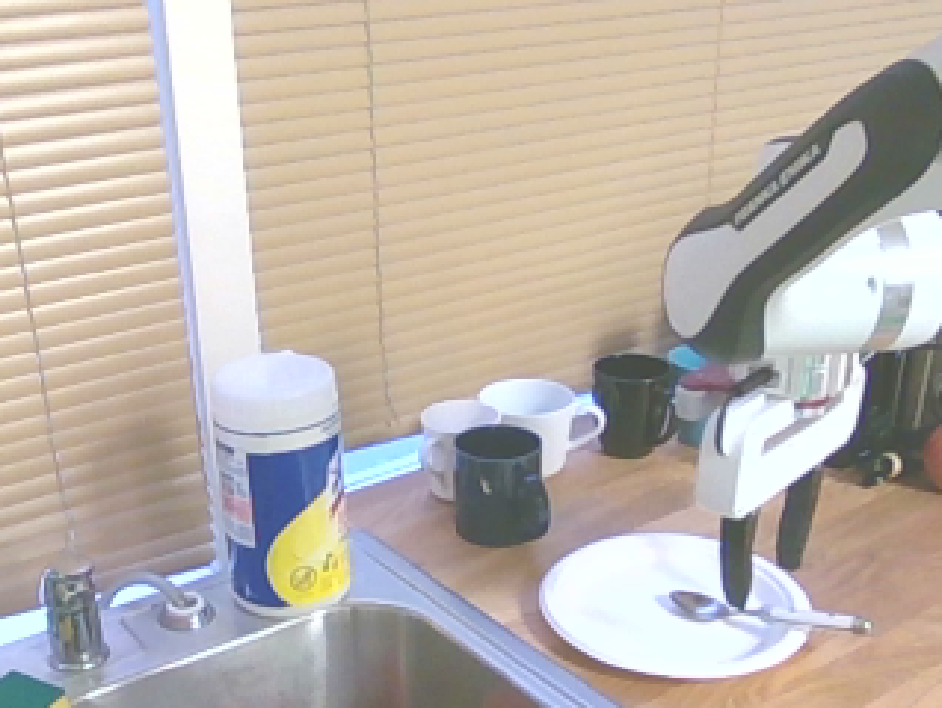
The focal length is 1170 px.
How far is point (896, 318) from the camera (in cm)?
70.8
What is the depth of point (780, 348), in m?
0.716
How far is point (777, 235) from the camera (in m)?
0.639
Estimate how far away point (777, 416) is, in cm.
82.3
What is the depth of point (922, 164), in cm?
55.0
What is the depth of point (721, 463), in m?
0.811
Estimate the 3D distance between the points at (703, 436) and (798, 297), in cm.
15.1
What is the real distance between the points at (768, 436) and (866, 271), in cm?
16.5
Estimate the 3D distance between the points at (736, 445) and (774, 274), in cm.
18.1
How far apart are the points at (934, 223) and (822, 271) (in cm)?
8.2
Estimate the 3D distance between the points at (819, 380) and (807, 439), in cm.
7.0
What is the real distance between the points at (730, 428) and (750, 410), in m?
0.021
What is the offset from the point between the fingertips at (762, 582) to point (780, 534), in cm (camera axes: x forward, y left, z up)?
2.3, -2.3, 3.6
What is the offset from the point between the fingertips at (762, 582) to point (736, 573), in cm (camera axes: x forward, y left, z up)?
-4.5, 3.7, 1.2
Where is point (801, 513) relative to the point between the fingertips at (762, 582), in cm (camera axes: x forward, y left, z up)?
0.4, -3.2, 5.4
